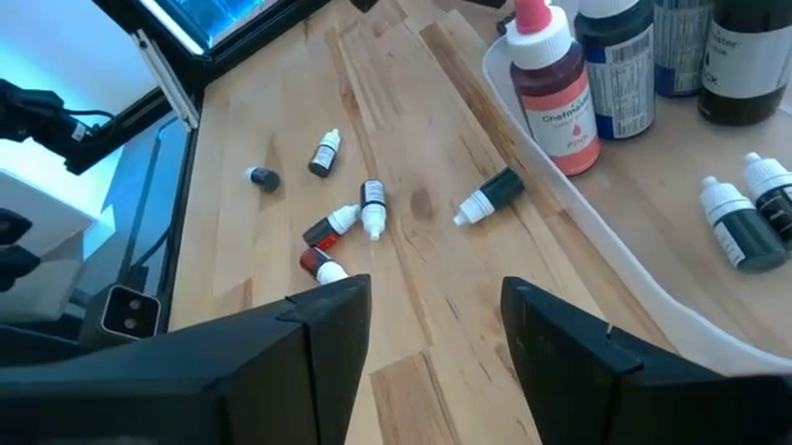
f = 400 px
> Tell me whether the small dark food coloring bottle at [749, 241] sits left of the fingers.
no
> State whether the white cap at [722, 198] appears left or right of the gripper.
Hmm, right.
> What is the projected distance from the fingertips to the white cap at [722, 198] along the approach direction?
0.083m.
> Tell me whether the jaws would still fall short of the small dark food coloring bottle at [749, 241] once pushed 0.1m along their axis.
no
